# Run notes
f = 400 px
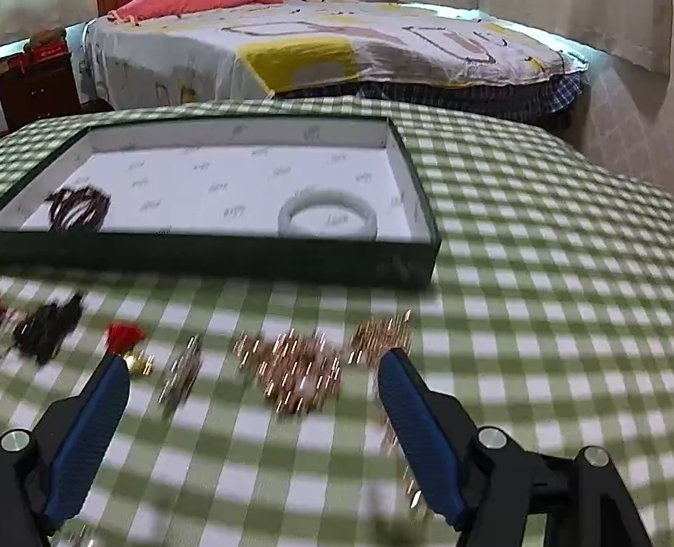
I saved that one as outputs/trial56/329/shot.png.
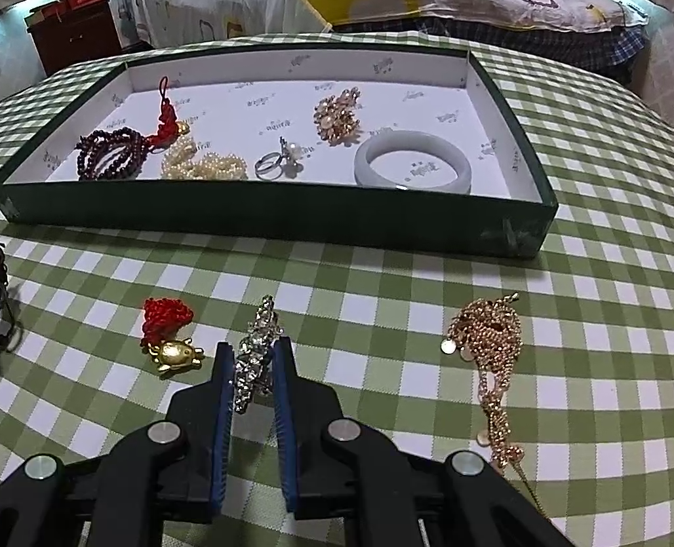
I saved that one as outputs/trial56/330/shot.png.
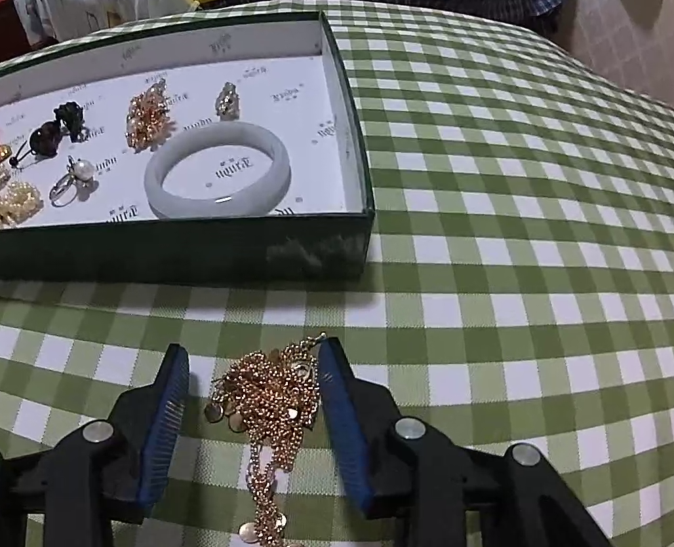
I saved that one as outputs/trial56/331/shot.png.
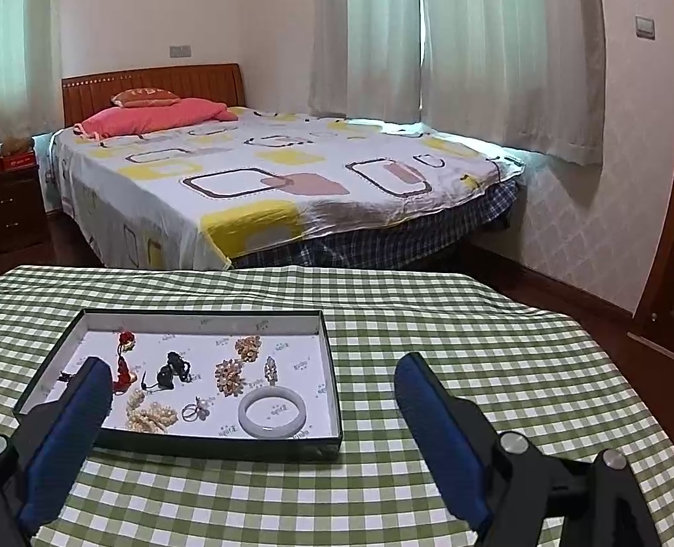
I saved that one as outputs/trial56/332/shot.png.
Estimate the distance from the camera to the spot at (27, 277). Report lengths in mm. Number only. 621
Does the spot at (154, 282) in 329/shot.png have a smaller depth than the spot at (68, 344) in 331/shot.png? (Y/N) N
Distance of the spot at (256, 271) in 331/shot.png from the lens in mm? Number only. 140
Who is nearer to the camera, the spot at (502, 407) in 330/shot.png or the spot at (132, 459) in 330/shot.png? spot at (132, 459) in 330/shot.png
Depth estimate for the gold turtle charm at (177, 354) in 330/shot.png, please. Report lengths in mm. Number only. 144
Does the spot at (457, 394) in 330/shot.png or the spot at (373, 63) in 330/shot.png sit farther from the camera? spot at (373, 63) in 330/shot.png
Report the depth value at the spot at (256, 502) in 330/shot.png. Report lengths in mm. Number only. 114
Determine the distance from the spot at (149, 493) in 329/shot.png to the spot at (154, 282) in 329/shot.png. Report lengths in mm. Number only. 133
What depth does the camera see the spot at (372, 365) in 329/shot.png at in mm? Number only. 193
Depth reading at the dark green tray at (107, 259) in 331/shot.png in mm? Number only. 129
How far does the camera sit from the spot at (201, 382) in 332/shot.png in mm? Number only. 418
